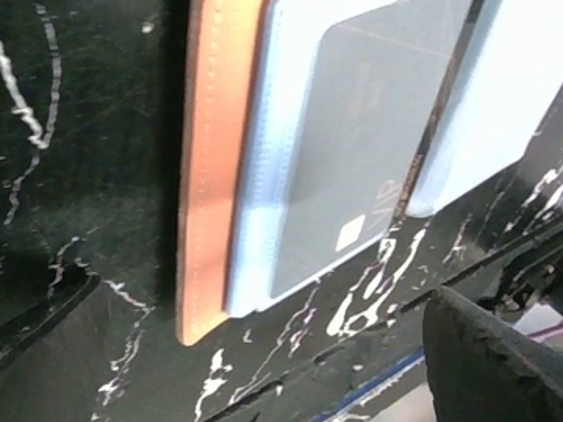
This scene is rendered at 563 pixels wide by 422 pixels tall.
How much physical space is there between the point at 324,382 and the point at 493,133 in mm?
158

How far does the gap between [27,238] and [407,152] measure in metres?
0.10

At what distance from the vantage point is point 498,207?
0.32 metres

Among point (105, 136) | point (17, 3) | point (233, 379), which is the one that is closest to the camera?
point (17, 3)

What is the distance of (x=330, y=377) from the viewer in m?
0.32

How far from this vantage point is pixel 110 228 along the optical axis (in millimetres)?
139

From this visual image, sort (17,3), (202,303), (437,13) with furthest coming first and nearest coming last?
1. (202,303)
2. (437,13)
3. (17,3)

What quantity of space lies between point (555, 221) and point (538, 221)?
0.04 m

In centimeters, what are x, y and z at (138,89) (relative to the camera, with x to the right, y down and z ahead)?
(-2.5, -2.2, 12.0)

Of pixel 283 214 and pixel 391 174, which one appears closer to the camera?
pixel 283 214

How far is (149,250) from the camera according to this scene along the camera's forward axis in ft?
0.51

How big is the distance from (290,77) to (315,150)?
0.085 ft

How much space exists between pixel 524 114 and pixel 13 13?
0.17m

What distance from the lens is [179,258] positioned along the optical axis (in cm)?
15.4

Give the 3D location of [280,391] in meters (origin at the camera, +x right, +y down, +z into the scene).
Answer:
(0.000, 0.077, 0.288)

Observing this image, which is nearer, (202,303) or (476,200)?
(202,303)

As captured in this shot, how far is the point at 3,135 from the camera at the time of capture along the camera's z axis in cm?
10.7

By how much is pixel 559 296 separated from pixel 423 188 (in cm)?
32.6

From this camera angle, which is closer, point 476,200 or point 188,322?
point 188,322

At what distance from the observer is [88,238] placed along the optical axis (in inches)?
5.37

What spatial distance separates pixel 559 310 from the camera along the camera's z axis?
19.31 inches

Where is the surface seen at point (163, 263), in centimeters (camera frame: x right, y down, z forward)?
(-2.8, 1.2, 16.1)

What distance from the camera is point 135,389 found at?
195 mm
